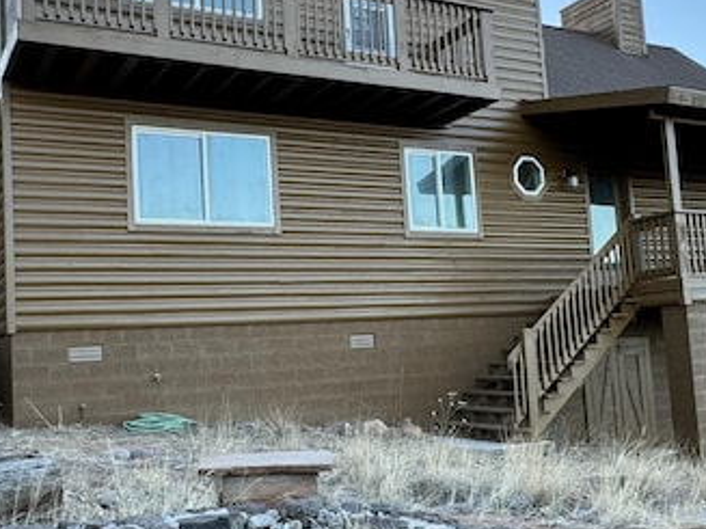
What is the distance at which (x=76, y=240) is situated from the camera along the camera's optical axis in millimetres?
9015

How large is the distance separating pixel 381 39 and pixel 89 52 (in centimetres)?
365

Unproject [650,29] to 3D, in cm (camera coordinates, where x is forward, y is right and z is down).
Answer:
(1698, 625, -494)

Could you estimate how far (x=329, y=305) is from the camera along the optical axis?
10470mm

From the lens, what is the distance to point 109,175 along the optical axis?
9.33 m

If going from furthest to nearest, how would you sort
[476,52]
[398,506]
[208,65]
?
[476,52]
[208,65]
[398,506]

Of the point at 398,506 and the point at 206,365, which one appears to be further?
the point at 206,365

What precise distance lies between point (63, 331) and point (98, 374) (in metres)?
0.62

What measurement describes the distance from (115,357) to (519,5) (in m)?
8.31

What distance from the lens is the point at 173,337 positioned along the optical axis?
9457 millimetres

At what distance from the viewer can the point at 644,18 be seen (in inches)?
648

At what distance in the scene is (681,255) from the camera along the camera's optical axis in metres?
10.2

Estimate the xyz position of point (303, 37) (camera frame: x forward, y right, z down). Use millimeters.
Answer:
(9665, -605, -2736)

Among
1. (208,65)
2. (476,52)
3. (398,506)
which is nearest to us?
(398,506)

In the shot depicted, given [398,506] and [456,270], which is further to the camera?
[456,270]

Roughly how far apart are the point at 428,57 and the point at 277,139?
225cm

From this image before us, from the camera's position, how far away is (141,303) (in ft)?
30.5

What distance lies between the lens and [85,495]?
14.8ft

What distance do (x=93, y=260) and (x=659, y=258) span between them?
7214 mm

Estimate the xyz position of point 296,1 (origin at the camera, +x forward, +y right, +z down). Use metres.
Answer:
(9.60, -0.68, -3.16)

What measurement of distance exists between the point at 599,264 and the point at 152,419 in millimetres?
6165

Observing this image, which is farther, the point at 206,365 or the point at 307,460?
the point at 206,365

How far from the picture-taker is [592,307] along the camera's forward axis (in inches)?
422
